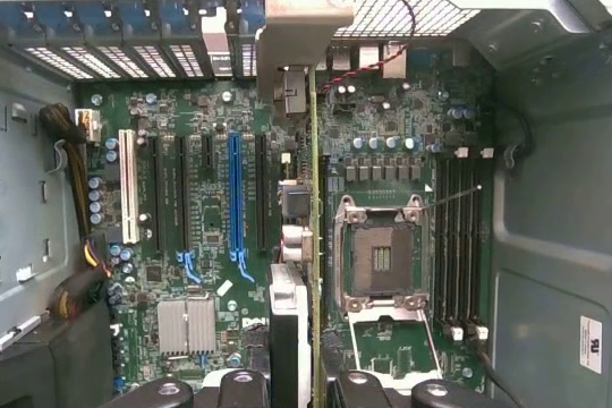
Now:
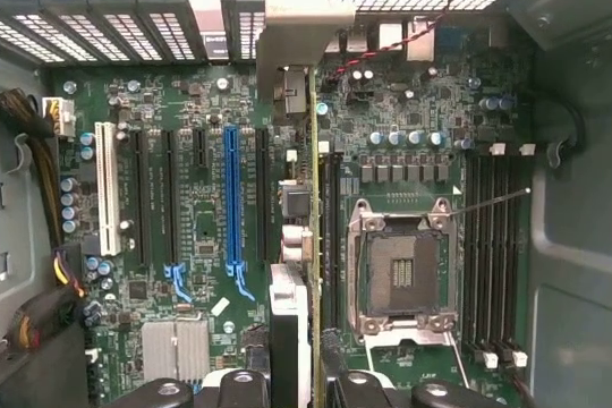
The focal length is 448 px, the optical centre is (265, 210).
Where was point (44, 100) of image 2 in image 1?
[77, 111]
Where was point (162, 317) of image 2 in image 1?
[175, 297]
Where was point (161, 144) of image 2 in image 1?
[174, 148]
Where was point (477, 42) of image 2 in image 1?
[444, 61]
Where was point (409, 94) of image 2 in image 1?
[386, 106]
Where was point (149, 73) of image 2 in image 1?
[163, 87]
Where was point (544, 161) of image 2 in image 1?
[502, 162]
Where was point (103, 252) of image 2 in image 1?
[125, 240]
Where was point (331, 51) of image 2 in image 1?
[320, 69]
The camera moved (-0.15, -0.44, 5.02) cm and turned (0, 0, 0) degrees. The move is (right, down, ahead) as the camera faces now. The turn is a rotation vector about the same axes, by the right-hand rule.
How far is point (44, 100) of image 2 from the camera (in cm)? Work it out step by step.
In image 1: (77, 111)
Lens distortion: small
With the camera's turn undone = (77, 111) rotated by (0, 0, 0) degrees = (77, 111)
Shift in x = 77 - 44 = 33 px
Pixels from centre = 77 - 265 = -188 px
Depth = (focal length * move right - pixels from centre * move ahead) / shift = (448 * (-0.15) - (-188) * 5.02) / 33 = (-67.2 - (-943.76)) / 33 = 876.56 / 33 = 26.6 cm
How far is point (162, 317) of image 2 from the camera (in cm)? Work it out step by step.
In image 1: (175, 297)
Lens distortion: small
With the camera's turn undone = (175, 297) rotated by (0, 0, 0) degrees = (175, 297)
Shift in y = 297 - 317 = -20 px
Pixels from centre = 297 - 210 = 87 px
Depth = (focal length * move down - pixels from centre * move ahead) / shift = (448 * (-0.44) - 87 * 5.02) / (-20) = (-197.12 - 436.74) / (-20) = -633.86 / (-20) = 31.7 cm
